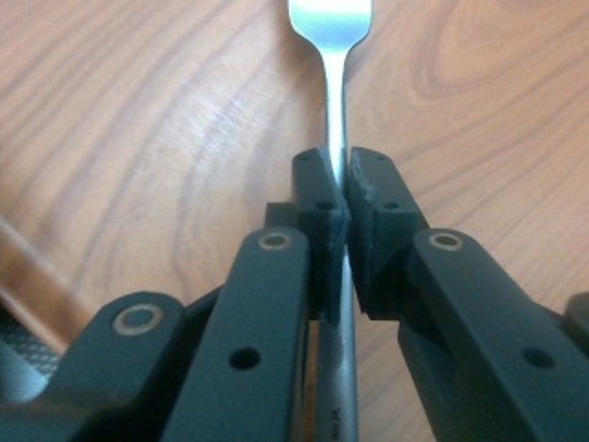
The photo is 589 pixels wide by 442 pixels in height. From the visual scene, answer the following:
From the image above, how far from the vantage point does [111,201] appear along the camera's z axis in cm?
11.1

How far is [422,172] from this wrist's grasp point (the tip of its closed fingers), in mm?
38

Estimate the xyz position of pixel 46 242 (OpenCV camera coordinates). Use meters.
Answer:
(-0.065, 0.006, 0.108)

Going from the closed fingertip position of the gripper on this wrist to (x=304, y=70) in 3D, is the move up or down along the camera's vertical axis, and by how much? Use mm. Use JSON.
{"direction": "up", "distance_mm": 41}

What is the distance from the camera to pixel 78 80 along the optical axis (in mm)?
112

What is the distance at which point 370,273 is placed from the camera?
8.4cm

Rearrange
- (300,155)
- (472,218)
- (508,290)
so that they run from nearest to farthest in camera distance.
(508,290) < (300,155) < (472,218)

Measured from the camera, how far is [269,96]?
11.9 centimetres

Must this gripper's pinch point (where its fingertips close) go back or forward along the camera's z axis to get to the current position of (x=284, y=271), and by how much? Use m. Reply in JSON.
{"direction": "back", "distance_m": 0.037}

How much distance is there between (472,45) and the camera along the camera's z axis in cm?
13.2

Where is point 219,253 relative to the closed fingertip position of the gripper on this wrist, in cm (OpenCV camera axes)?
(-3.0, 1.4, 0.7)

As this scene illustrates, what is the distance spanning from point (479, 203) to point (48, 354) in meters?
0.133

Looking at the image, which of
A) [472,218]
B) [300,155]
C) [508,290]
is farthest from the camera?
[472,218]

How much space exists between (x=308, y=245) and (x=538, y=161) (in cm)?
10.2

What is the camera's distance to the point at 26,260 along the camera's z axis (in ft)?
0.350

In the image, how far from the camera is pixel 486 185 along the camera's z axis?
13.0 centimetres

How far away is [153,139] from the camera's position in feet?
0.373

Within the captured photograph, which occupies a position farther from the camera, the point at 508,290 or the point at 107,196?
the point at 107,196

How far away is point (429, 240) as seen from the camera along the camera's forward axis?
7.7cm

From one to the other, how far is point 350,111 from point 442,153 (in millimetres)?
33

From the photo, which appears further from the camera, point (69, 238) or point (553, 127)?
point (553, 127)

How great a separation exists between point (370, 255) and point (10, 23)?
0.113m

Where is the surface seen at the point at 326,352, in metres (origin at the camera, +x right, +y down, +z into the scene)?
(0.008, 0.030, 0.092)

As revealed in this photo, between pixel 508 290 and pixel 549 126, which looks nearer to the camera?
pixel 508 290

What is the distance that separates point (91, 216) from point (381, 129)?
88mm

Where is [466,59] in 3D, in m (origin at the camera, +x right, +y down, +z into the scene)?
(0.058, -0.054, 0.131)

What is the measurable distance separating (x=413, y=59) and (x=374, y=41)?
0.014 m
